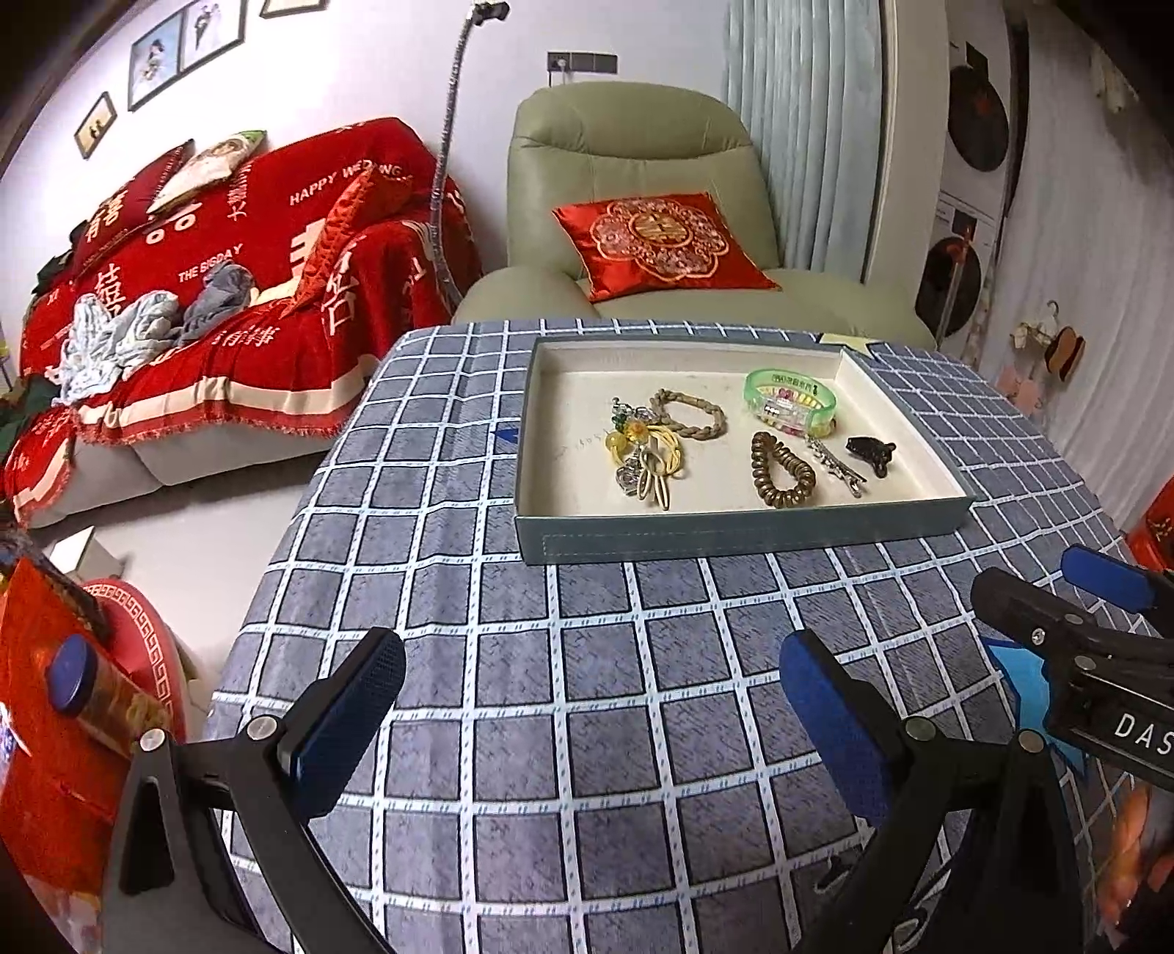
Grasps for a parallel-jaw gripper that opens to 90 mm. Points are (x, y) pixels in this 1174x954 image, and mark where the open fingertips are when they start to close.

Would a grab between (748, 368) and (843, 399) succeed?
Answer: No

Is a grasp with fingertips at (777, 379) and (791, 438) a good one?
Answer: Yes

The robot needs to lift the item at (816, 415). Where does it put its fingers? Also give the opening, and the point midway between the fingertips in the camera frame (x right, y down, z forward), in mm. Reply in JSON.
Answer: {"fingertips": [[735, 390], [841, 426]], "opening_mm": 90, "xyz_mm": [154, -73, 326]}

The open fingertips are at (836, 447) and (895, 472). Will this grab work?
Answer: Yes

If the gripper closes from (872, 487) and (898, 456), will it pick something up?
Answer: No

